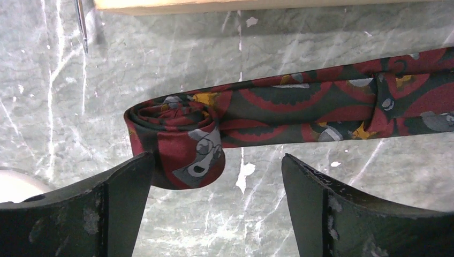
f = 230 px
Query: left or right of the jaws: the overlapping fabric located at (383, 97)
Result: That's right.
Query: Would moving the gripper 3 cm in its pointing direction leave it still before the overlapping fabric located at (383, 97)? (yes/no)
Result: Yes.
